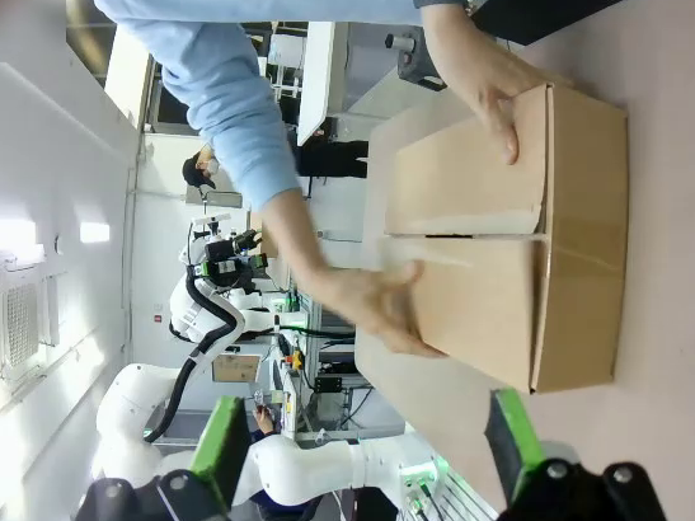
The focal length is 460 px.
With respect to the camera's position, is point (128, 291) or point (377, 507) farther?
point (128, 291)

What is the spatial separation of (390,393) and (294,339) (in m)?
1.717

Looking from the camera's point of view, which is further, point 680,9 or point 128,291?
point 128,291

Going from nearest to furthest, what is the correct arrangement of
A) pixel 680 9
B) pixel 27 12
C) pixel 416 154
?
pixel 680 9 → pixel 416 154 → pixel 27 12

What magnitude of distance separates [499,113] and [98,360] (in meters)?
4.574

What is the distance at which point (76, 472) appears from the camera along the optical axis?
311.3cm

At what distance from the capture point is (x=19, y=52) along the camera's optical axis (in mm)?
2077

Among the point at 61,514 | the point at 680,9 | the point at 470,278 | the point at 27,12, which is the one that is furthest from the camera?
the point at 61,514

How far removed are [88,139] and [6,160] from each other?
4.769 ft

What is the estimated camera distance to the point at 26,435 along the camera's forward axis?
2302 mm

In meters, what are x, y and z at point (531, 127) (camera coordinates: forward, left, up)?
(0.352, -0.154, 0.111)

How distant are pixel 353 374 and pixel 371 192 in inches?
63.95

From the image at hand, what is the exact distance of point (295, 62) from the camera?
435.4 centimetres

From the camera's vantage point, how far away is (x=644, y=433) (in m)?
0.318

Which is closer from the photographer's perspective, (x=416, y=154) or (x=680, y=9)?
(x=680, y=9)

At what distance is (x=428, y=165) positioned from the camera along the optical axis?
547 millimetres

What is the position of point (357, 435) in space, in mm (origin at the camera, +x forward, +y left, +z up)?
(2381, -56, -953)

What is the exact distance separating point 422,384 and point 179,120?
5394 mm

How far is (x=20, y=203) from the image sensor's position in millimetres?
2404

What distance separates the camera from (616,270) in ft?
1.172

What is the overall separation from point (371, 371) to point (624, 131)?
0.771m

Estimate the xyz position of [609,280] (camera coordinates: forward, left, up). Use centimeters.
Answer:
(35.5, -22.8, -1.7)

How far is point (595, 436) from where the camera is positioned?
37.5 cm
